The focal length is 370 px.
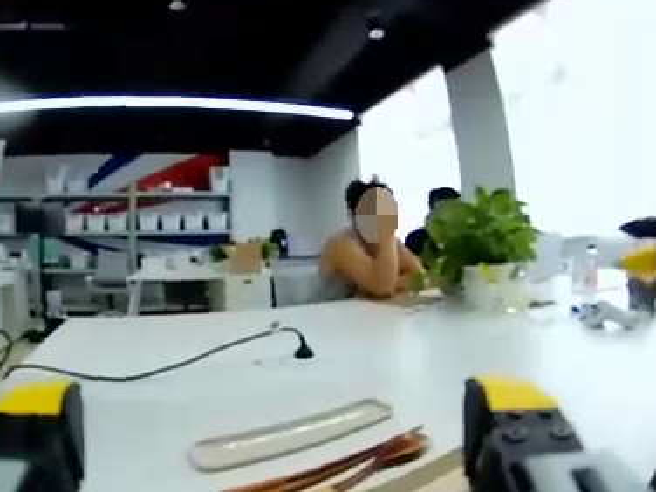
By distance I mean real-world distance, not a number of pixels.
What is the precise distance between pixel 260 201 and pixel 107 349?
483.2 cm

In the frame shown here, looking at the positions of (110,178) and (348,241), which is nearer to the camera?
(348,241)

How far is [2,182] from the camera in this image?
11.350 ft

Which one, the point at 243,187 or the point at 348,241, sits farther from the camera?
the point at 243,187

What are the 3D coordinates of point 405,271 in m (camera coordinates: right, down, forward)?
(0.331, 0.108, 1.526)

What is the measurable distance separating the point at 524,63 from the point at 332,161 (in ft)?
10.742

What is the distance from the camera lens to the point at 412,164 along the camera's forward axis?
147.36 inches

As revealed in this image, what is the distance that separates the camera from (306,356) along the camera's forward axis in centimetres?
65.4

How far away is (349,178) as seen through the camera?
15.848ft

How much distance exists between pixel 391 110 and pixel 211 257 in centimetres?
258.8

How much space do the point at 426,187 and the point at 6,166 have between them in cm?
543.5

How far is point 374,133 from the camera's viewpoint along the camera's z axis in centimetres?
432.6

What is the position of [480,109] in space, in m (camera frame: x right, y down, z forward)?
(1.360, -1.147, 2.813)

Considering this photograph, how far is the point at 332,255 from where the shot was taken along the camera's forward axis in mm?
1515

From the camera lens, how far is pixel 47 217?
2.830 metres

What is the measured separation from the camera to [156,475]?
255 mm

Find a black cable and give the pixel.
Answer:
(166, 365)

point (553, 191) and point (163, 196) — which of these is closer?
point (553, 191)
